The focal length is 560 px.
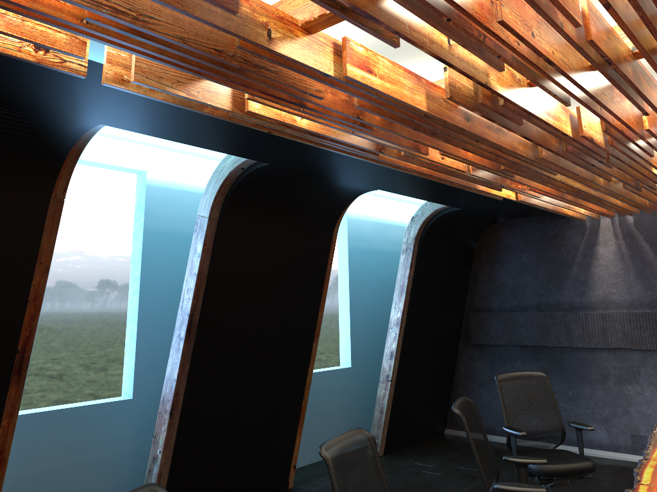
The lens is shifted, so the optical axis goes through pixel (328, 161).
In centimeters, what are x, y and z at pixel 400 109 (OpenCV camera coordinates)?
(41, -30, 320)

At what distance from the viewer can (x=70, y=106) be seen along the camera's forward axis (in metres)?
3.30

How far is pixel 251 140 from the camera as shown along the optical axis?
13.2 ft

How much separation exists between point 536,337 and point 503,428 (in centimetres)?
307

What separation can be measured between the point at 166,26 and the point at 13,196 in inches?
88.5

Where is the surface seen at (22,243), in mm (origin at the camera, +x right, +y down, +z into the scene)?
(-2079, 553, 3819)

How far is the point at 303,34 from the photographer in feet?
8.31

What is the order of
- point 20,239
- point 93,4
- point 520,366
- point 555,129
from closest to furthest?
1. point 93,4
2. point 555,129
3. point 20,239
4. point 520,366

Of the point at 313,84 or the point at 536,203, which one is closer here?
the point at 313,84

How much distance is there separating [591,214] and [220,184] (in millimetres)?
4895

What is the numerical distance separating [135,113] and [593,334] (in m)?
6.49

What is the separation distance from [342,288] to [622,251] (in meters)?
3.74

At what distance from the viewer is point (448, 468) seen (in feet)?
21.6

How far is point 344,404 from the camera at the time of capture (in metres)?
7.54

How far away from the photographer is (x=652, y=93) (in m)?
3.10

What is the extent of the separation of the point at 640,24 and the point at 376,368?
22.5 feet

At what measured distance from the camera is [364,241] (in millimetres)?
8523

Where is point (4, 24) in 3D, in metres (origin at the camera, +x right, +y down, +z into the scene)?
(-1.25, -0.53, 2.17)

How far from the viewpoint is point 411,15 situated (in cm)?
232

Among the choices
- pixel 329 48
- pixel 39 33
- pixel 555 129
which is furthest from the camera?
pixel 555 129

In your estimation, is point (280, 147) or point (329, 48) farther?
point (280, 147)

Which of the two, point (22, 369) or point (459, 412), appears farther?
point (22, 369)

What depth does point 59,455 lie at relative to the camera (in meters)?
4.79
